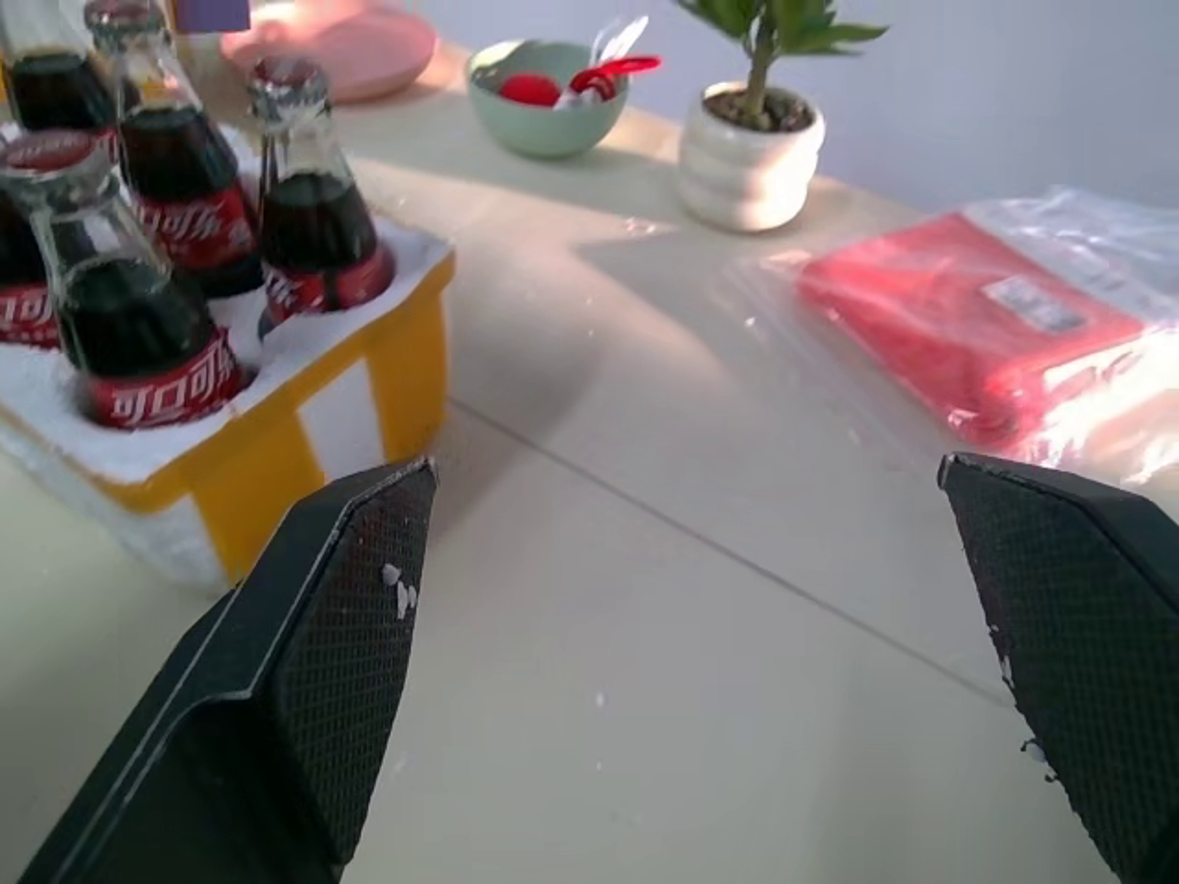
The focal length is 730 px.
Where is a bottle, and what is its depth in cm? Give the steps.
Position in the image: (325, 258)
Edges: (297, 58), (336, 309)
Apparent span = sqrt((336 - 297)^2 + (309 - 58)^2) = 254 px
Real span: about 9.2 cm
Depth = focal length * real span / apparent span = 730 * 9.2 / 254 = 26.4 cm
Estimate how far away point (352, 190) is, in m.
0.287
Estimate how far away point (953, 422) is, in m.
0.404
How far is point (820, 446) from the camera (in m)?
0.406
